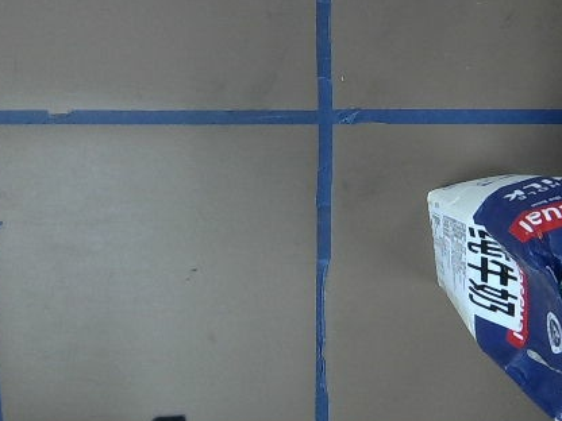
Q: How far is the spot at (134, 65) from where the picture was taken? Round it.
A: Roughly 43 centimeters
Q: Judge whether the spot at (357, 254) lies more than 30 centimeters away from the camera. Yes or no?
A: Yes
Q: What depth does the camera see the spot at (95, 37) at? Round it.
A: Roughly 43 centimeters
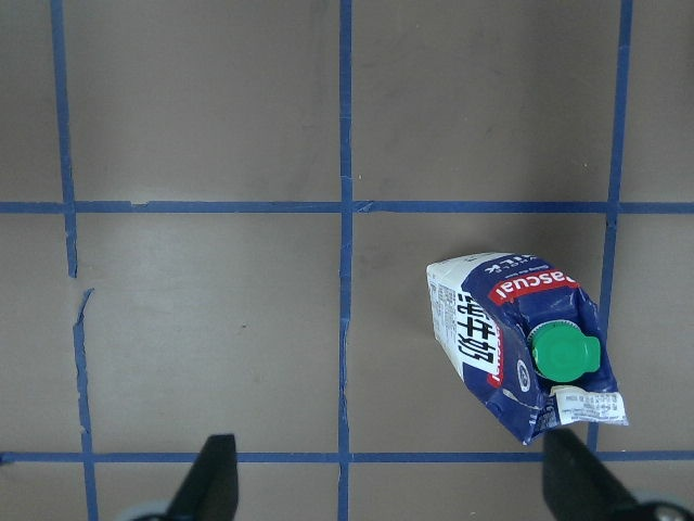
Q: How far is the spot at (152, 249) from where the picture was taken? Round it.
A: Roughly 45 centimeters
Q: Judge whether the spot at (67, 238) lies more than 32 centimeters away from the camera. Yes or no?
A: Yes
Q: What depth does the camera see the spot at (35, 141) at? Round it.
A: Roughly 44 centimeters
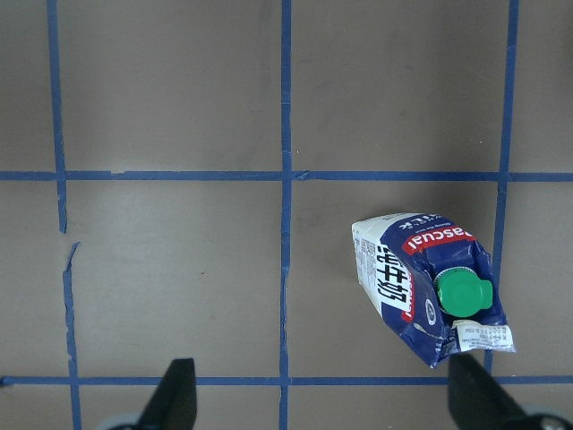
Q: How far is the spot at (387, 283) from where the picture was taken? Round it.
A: Roughly 35 centimeters
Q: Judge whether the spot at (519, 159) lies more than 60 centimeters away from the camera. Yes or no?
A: No
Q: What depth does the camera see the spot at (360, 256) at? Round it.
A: Roughly 44 centimeters
